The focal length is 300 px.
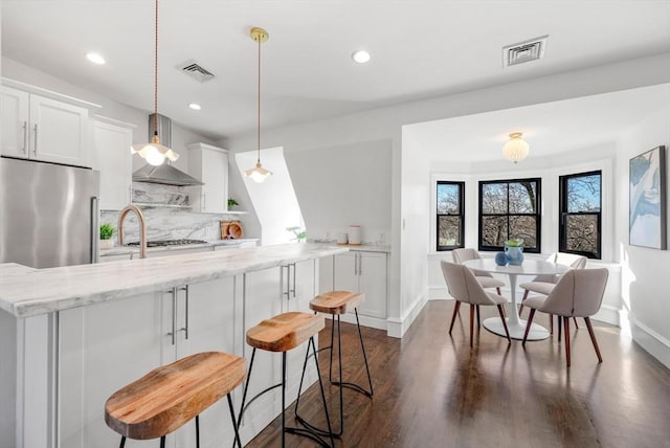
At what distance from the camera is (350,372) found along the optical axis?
249 centimetres

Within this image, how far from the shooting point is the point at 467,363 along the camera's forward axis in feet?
8.64

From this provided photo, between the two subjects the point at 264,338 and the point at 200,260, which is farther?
the point at 200,260

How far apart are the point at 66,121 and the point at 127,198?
1011 mm

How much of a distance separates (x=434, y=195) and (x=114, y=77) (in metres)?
4.55

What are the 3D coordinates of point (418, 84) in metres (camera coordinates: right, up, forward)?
(0.81, 1.36, 2.88)

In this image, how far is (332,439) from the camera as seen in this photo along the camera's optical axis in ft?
5.33

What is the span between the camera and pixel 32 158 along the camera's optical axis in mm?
2715

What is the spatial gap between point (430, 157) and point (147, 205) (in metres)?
4.23

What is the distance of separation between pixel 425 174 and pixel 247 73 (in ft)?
9.60

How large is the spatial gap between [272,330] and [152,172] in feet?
10.9

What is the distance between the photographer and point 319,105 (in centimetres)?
343

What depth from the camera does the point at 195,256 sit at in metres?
1.79

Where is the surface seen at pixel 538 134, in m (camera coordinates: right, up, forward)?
(2.42, 1.06, 3.51)

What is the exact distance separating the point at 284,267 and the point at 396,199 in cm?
175

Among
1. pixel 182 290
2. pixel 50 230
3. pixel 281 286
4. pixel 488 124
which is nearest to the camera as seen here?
pixel 182 290

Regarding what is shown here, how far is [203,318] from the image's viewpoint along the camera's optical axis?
4.78ft

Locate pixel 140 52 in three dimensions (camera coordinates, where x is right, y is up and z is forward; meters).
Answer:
(-1.76, 1.55, 2.68)

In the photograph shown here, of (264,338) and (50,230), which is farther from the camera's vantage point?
(50,230)

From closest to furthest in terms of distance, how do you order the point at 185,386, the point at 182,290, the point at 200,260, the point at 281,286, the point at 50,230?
the point at 185,386 < the point at 182,290 < the point at 200,260 < the point at 281,286 < the point at 50,230

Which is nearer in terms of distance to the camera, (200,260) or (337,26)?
(200,260)

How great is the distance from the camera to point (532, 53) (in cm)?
230

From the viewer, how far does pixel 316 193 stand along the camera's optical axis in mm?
4051
